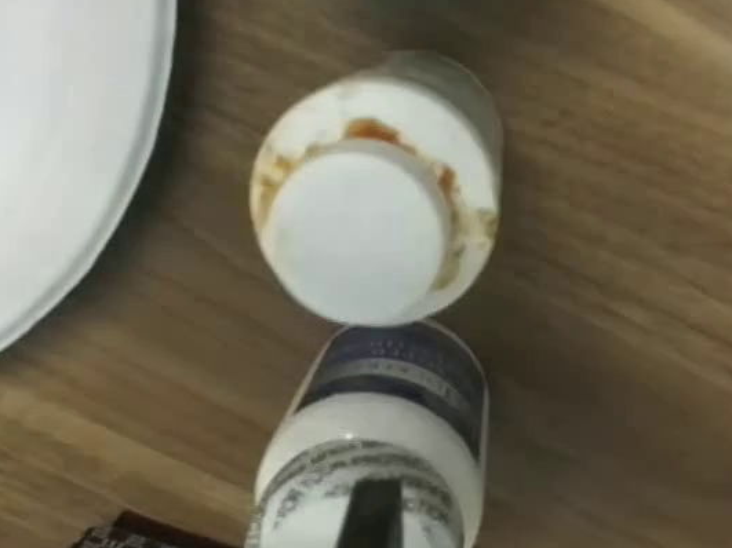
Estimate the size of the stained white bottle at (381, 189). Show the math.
Actual size ≈ 4.1 cm
Endpoints: (251, 189), (498, 189)
Apparent size = 498 - 251 = 247 px
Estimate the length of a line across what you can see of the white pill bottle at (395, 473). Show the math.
Actual size ≈ 4.3 cm
Endpoints: (276, 431), (481, 504)
Apparent size = √((481 - 276)² + (504 - 431)²) = 218 px
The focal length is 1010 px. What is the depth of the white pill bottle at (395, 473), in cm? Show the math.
Depth = focal length × actual size / apparent size = 1010 × 4.3 / 218 = 19.9 cm
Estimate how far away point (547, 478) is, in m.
0.270
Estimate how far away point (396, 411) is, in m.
0.199
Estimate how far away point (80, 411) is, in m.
0.267
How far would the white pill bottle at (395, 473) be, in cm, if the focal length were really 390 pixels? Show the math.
Depth = focal length × actual size / apparent size = 390 × 4.3 / 218 = 7.7 cm
